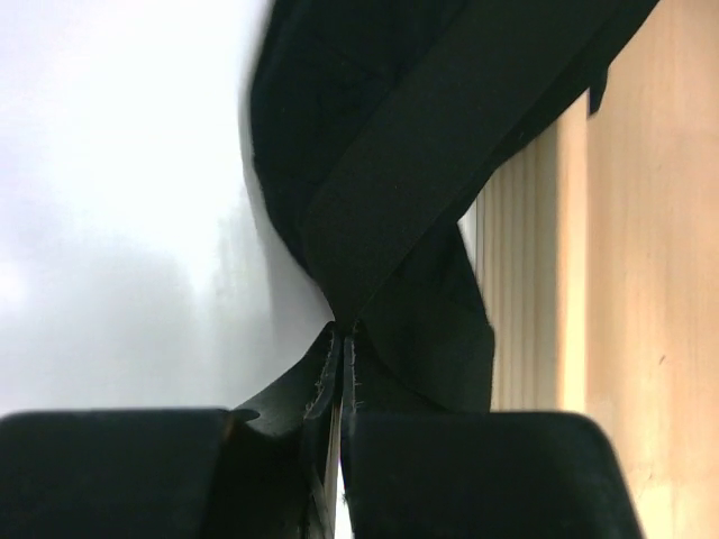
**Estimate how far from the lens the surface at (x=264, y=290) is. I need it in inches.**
6.8

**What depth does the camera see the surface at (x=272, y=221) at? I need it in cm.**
17.4

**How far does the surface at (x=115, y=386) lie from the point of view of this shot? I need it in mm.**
152

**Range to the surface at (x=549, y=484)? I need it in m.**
0.031

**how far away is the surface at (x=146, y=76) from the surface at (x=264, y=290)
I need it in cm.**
8.7

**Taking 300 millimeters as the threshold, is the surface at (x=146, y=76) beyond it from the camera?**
no

